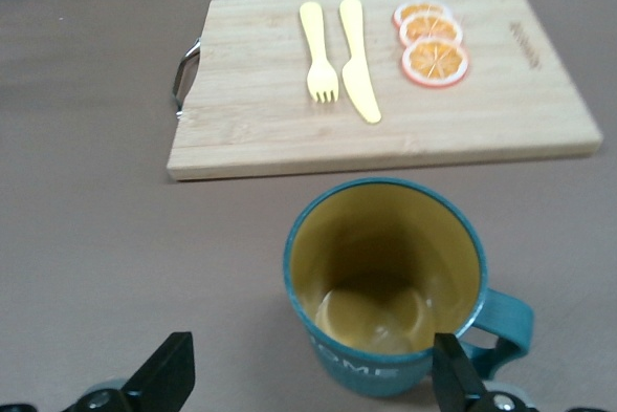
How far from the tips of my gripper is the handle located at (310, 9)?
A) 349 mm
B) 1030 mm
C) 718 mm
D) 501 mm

A

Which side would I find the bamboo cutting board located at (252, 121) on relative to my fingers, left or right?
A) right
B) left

B

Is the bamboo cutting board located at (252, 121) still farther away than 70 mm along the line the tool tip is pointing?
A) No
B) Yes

B

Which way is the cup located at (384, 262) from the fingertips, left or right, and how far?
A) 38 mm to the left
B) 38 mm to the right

B

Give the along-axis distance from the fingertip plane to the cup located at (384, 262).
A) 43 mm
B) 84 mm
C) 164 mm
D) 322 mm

B

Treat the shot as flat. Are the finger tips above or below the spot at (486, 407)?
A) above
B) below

A

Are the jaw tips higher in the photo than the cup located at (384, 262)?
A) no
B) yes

A

